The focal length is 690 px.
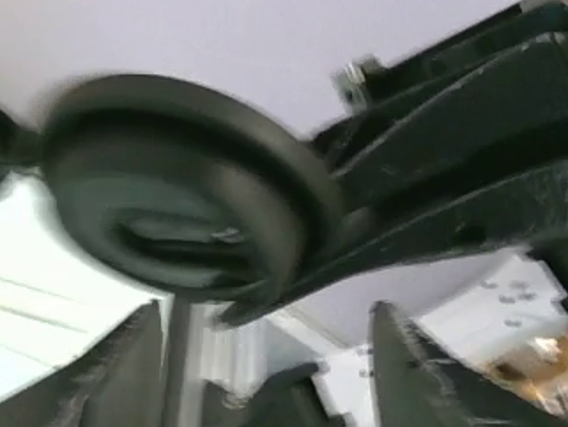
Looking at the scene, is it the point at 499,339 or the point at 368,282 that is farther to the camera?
the point at 368,282

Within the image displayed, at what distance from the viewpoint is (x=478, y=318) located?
51.4cm

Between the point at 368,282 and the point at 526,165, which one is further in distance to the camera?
the point at 368,282

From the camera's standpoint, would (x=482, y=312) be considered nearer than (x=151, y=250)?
No

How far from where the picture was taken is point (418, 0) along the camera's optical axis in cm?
69.6

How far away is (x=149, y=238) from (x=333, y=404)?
35.9 cm

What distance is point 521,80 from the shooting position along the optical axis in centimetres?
19.4

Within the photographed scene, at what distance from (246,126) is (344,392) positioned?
396 millimetres

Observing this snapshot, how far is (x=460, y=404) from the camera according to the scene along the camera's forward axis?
0.088 meters

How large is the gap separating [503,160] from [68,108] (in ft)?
0.403

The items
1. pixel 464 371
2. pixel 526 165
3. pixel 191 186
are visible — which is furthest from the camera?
pixel 526 165

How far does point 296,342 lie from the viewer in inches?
33.47

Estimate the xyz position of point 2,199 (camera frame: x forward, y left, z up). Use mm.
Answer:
(646, 265, 13)

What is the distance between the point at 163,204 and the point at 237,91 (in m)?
0.568

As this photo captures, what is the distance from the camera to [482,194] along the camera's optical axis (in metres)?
0.205

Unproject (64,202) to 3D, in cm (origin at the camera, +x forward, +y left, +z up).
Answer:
(19.4, 6.2, 0.3)

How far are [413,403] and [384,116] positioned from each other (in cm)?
13.0

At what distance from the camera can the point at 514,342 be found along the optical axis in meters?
0.506

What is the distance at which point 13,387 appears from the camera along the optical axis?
52.3 cm

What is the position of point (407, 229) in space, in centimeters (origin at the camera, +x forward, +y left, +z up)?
(21.2, -3.8, -0.5)

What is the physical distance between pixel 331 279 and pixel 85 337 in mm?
437

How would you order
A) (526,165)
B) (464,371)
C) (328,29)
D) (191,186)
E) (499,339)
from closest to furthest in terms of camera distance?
(464,371) → (191,186) → (526,165) → (499,339) → (328,29)

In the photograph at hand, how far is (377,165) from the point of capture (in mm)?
208
